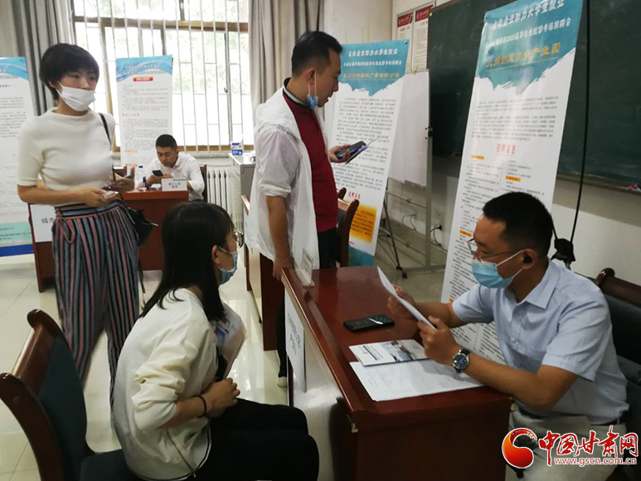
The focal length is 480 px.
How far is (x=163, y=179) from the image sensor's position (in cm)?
357

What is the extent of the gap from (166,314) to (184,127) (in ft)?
15.4

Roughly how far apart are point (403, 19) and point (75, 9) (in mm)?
3343

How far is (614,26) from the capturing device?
6.86 feet

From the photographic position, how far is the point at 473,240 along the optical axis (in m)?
1.22

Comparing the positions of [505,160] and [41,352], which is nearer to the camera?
[41,352]

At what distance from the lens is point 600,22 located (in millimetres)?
2168

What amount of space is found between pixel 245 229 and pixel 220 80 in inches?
131

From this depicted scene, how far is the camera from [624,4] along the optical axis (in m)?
2.04

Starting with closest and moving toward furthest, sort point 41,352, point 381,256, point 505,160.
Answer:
1. point 41,352
2. point 505,160
3. point 381,256

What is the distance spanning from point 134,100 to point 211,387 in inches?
157

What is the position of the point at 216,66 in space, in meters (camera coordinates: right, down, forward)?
(-1.16, -1.93, 5.30)

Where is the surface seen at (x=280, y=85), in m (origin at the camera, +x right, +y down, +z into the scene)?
(-0.43, -1.68, 5.18)

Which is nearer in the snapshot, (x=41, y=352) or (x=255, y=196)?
(x=41, y=352)

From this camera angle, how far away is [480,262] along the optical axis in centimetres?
115

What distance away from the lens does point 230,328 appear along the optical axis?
1257 millimetres

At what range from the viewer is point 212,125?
5476mm

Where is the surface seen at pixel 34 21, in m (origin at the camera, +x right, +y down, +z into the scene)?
(-2.80, -2.14, 4.66)

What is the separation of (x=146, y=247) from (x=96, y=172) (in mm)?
2016

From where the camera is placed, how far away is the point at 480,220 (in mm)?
1170

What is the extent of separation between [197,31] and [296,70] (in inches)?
152

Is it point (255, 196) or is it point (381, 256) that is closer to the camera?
point (255, 196)

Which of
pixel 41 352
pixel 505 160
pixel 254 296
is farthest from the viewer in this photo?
pixel 254 296
